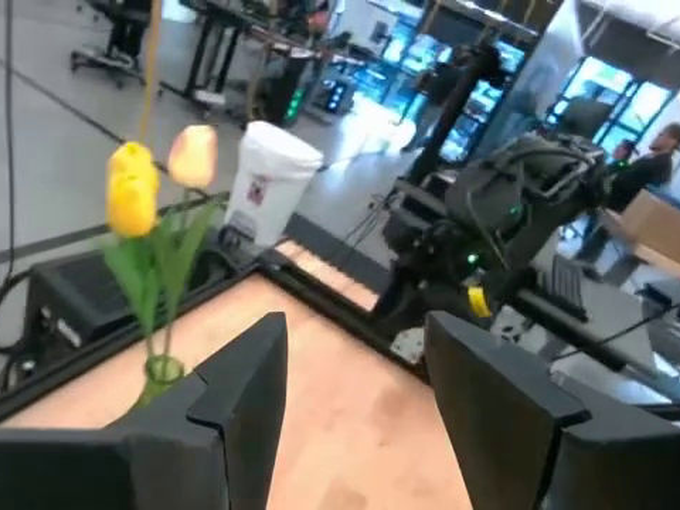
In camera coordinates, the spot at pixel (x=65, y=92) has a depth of 3.66 m.
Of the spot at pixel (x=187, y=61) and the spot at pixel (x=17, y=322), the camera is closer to the spot at pixel (x=17, y=322).
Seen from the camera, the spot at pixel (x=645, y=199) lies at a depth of 2.26 m.
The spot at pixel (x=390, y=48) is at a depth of 5.42 m.
